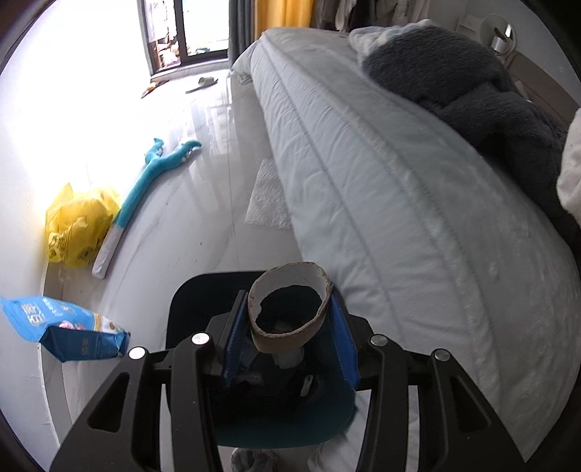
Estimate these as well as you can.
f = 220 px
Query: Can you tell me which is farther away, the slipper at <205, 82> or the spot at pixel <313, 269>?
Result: I think the slipper at <205, 82>.
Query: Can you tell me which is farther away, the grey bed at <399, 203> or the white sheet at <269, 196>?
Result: I think the white sheet.
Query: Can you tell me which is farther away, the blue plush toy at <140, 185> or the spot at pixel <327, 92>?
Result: I think the blue plush toy at <140, 185>.
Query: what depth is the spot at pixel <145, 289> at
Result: I'd estimate 52.2 cm.
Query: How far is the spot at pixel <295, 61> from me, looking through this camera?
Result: Estimated at 35.0 cm.
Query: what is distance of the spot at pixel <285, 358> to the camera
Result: 43.6 cm, roughly.
